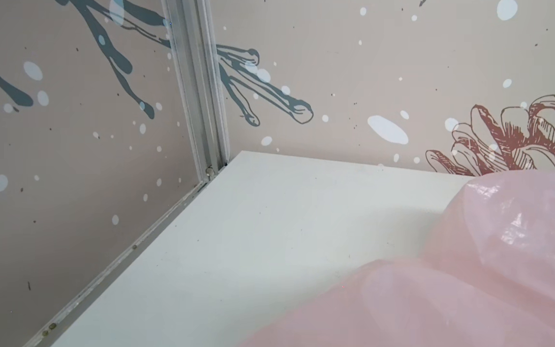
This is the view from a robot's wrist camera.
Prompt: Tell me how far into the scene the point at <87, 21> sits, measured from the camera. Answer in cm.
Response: 37.3 cm

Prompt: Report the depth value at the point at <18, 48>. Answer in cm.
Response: 31.8 cm

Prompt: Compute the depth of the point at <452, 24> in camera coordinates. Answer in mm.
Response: 395 mm

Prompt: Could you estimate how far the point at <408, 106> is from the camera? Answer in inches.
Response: 17.7 in

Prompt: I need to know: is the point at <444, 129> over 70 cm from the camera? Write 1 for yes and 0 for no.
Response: 0

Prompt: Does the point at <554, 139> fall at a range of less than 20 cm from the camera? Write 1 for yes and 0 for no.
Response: 0

